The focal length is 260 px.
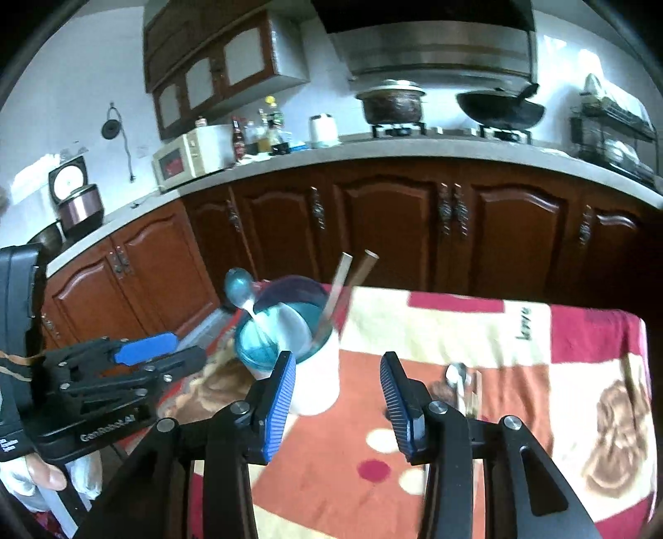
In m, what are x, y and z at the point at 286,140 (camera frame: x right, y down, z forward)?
(-0.218, -0.718, 1.023)

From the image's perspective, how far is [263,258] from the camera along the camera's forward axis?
1.048 metres

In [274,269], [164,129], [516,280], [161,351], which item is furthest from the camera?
[164,129]

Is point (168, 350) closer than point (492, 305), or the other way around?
point (168, 350)

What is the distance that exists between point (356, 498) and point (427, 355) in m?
0.221

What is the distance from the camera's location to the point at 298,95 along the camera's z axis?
1.059 metres

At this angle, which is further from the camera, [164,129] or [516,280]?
[164,129]

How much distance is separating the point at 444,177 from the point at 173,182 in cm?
148.3

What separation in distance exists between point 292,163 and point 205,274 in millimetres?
859

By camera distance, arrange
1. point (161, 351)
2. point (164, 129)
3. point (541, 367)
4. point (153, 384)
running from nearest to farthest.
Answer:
point (153, 384) < point (161, 351) < point (541, 367) < point (164, 129)

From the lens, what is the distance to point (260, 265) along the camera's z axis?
42.45 inches

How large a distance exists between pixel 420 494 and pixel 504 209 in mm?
668

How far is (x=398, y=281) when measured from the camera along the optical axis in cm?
83.1

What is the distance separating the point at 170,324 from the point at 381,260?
42.39 inches

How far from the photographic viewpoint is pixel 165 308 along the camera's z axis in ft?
3.563

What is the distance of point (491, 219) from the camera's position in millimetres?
578

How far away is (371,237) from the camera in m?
0.782

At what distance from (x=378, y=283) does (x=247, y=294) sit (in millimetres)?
637

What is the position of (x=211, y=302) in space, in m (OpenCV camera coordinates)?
(-0.701, 0.042, 1.359)

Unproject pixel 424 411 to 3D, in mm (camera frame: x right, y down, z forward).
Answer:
(31, 40, 77)

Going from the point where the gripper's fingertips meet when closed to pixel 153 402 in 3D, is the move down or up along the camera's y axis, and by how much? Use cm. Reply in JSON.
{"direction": "down", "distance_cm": 1.9}

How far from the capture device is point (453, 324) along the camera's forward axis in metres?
0.353

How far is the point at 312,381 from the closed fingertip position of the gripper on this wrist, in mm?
148

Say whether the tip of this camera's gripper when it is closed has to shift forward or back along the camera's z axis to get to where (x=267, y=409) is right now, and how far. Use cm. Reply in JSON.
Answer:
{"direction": "back", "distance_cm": 5.1}

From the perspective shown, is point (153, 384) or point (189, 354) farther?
point (189, 354)

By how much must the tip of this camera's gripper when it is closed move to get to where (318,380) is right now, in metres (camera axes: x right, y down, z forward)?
(-0.018, 0.058, 0.140)

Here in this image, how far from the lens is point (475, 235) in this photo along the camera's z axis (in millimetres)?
625
